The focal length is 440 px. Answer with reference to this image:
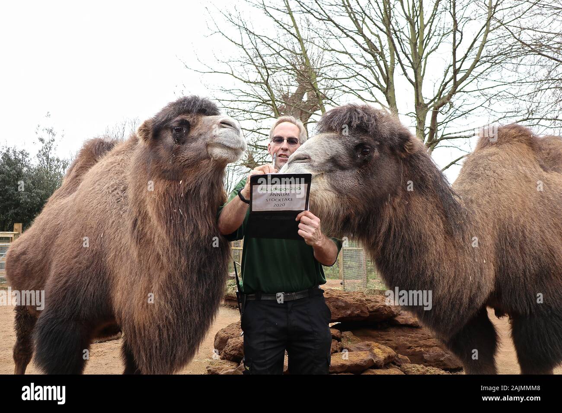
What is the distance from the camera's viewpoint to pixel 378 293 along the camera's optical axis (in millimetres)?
9781

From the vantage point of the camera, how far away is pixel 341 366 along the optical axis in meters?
5.29

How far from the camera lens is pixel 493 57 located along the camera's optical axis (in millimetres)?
11953

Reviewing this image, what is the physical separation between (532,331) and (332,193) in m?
2.05

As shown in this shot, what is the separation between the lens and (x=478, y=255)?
11.3ft

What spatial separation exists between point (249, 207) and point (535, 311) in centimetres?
247

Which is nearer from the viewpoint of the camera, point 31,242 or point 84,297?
point 84,297

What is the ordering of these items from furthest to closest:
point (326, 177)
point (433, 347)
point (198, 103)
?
point (433, 347) > point (198, 103) > point (326, 177)

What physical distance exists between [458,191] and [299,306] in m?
1.87

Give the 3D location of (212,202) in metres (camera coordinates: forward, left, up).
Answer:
(3.45, 0.54, 0.03)

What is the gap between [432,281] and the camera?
10.9 ft

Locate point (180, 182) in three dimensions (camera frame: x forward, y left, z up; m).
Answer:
(3.43, 0.78, 0.19)

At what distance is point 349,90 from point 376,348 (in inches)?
364

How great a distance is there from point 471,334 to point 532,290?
62cm

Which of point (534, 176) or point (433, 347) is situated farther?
point (433, 347)

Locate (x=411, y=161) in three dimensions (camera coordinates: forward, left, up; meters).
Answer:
(3.42, -1.01, 0.35)

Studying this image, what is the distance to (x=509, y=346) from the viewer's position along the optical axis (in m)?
8.53

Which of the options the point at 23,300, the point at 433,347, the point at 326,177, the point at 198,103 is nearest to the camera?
the point at 326,177

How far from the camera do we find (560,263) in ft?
11.8

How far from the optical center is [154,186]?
11.4ft

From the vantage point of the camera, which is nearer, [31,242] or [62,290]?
[62,290]

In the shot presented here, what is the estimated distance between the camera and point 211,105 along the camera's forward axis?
3676 mm

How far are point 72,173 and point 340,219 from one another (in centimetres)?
362
